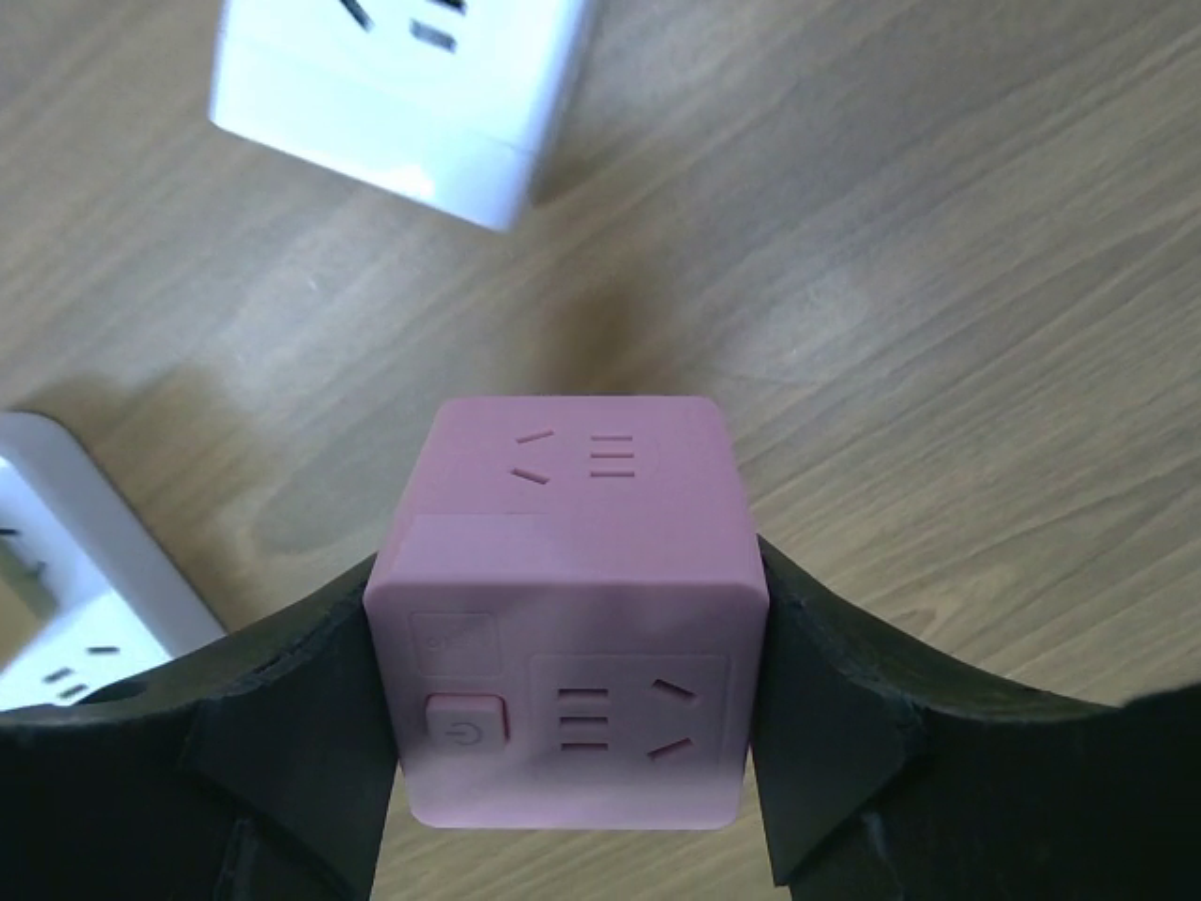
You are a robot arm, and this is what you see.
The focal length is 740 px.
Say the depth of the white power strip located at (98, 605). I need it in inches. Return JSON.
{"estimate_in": 8}
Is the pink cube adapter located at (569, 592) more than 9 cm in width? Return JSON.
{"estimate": false}
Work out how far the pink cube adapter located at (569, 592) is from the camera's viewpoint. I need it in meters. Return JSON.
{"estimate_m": 0.10}
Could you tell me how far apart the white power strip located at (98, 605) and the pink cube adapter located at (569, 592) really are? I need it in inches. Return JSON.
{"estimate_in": 7}
